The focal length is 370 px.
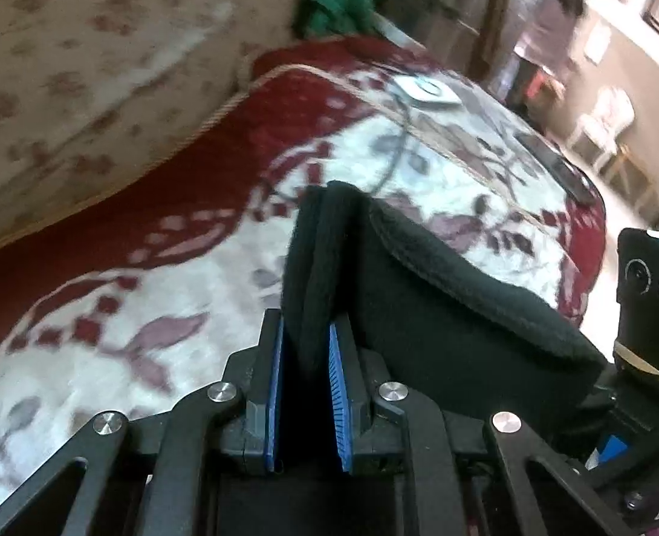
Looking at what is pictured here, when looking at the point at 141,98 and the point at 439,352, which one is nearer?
the point at 439,352

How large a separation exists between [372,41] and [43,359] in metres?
0.629

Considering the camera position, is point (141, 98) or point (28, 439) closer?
point (28, 439)

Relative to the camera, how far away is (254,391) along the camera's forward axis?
0.081 meters

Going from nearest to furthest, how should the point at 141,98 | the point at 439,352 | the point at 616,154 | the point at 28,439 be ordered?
the point at 439,352 < the point at 28,439 < the point at 141,98 < the point at 616,154

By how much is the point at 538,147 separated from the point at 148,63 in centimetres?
57.1

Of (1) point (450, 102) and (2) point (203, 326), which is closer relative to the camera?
(2) point (203, 326)

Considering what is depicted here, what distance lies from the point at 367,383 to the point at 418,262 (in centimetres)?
4.9

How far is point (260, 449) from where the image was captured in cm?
6.7

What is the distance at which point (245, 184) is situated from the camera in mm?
409

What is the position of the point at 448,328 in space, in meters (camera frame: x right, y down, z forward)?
(0.042, 0.022, 0.126)

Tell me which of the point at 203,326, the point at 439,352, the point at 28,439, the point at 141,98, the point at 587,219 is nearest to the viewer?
the point at 439,352

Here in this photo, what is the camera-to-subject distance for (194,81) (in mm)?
381

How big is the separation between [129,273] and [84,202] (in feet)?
0.373

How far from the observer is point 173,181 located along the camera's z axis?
1.258 ft

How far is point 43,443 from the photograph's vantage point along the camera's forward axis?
0.161 metres

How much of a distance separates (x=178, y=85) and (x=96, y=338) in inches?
11.53

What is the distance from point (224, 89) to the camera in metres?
0.419

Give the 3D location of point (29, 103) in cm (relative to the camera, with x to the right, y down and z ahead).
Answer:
(-27.4, -14.5, 23.4)

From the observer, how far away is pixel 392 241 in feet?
0.394

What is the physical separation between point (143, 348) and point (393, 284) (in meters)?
0.201

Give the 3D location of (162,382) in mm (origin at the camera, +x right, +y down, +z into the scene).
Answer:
(-112, 80, 229)

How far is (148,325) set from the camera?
0.257m
